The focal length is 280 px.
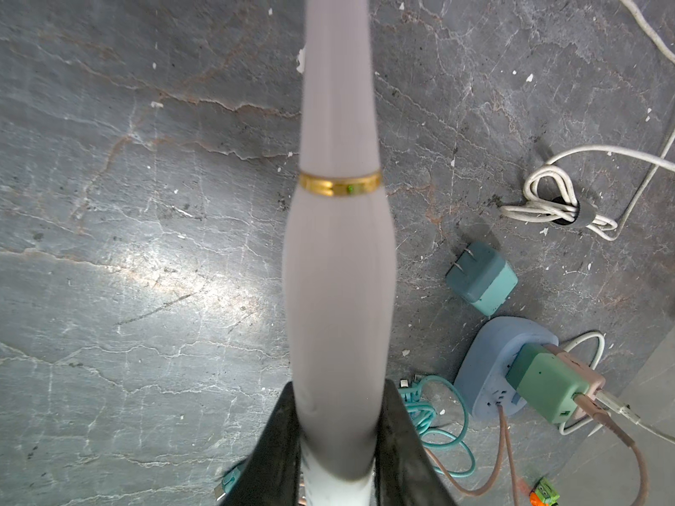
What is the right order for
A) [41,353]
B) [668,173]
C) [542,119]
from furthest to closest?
[668,173] > [542,119] > [41,353]

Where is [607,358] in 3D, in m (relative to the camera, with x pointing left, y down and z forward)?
(-0.419, 0.152, 0.440)

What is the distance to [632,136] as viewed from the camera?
261mm

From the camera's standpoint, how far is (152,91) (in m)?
0.121

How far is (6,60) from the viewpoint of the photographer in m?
0.103

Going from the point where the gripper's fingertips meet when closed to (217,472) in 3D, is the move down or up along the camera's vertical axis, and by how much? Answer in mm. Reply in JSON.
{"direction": "down", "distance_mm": 106}

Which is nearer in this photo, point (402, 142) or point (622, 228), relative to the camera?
point (402, 142)

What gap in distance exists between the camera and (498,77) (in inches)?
7.19

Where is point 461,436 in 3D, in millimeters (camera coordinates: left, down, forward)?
(-108, 149, 251)

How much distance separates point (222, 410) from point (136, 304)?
0.093 metres

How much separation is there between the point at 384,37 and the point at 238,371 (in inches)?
8.18

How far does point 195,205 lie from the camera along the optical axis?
144 millimetres

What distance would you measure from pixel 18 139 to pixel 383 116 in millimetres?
166

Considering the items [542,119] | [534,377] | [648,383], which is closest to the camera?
[542,119]

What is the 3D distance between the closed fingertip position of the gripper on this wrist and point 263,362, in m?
0.114

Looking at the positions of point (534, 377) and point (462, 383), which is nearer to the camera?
point (534, 377)

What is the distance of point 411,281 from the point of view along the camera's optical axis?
22.1 centimetres

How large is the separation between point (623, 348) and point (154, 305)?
0.638 metres

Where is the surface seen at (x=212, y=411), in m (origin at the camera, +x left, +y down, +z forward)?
(0.084, 0.099, 0.195)

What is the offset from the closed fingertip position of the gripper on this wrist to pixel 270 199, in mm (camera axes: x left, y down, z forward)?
(38, -75, 60)

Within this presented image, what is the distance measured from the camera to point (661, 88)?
0.828 feet

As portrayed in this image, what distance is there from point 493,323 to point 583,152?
0.532 ft

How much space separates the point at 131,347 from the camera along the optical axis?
0.159 m

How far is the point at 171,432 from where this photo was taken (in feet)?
0.622

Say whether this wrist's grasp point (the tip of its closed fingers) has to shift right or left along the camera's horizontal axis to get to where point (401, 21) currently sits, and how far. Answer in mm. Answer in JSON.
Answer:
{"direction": "right", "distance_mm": 34}

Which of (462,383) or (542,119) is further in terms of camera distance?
(462,383)

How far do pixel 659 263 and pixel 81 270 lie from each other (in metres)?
0.624
